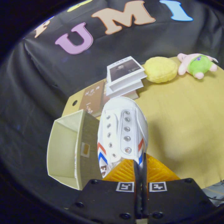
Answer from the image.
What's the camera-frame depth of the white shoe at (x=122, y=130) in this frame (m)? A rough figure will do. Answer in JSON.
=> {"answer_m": 0.14}
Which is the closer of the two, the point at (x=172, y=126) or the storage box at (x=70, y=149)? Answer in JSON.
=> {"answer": "point at (x=172, y=126)"}
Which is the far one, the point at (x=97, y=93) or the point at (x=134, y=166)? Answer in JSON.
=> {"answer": "point at (x=97, y=93)"}
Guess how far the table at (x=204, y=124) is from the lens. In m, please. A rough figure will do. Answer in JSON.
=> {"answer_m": 0.23}
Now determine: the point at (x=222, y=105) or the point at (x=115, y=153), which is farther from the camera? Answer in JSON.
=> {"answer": "point at (x=222, y=105)"}
